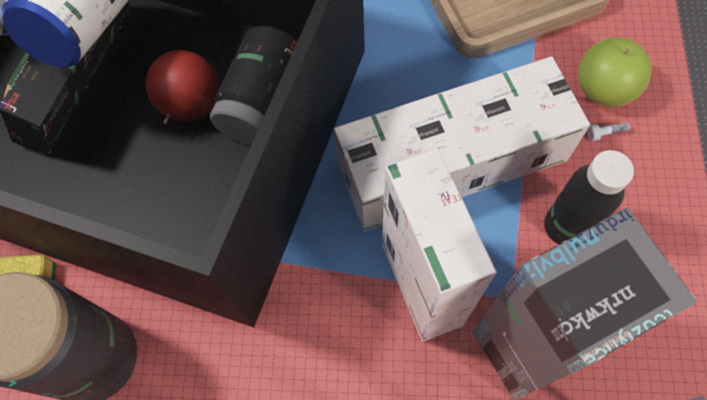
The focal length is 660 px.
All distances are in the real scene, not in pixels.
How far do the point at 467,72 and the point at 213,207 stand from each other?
0.285 meters

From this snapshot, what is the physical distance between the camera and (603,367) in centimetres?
55.8

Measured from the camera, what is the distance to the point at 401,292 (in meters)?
0.587

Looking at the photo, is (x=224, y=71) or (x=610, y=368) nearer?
(x=610, y=368)

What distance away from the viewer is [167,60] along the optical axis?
60.1 cm

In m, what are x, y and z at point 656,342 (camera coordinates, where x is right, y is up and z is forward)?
(0.257, -0.121, 0.564)

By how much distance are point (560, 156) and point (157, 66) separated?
0.377 meters

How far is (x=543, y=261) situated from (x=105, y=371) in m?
0.341

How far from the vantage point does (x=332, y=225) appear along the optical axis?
61.2cm

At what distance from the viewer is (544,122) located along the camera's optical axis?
56.3 centimetres

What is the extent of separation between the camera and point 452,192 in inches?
17.10

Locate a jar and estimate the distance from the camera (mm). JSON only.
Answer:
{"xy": [252, 82], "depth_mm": 595}

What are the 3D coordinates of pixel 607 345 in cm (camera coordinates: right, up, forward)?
(13.8, -7.9, 36.2)

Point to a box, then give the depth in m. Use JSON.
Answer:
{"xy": [433, 244], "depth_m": 0.421}

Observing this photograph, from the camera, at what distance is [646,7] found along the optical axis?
69.2 cm

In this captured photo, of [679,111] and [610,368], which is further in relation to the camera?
[679,111]

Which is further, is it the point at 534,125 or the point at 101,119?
the point at 101,119

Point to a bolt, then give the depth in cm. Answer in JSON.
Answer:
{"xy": [599, 131], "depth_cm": 62.4}

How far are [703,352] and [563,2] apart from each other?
36.7 centimetres

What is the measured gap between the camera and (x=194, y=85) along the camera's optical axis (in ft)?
1.969
